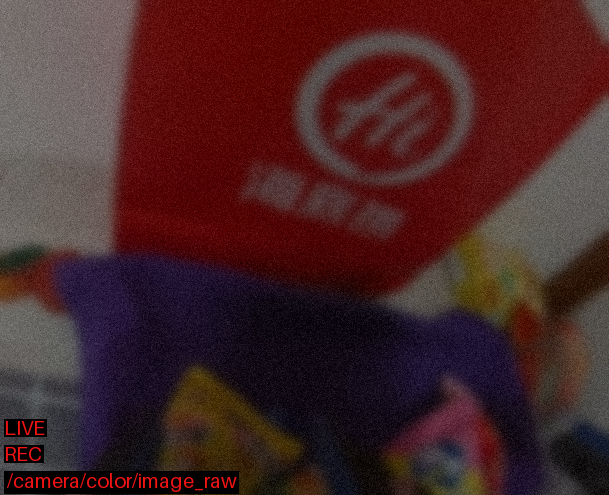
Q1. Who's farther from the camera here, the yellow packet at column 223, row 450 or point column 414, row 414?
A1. The more distant is point column 414, row 414.

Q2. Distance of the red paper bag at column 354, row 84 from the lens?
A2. Looks like 146 mm.

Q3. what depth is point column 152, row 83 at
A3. Its depth is about 134 mm.

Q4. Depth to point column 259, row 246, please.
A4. That's 226 mm.

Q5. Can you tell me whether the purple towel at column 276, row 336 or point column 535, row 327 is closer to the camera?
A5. It's the purple towel at column 276, row 336.

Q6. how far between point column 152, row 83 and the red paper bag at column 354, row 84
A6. It comes to 83 mm.

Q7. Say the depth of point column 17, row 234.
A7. 199 mm, roughly.

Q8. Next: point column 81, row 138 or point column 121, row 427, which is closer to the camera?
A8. Point column 121, row 427 is closer.

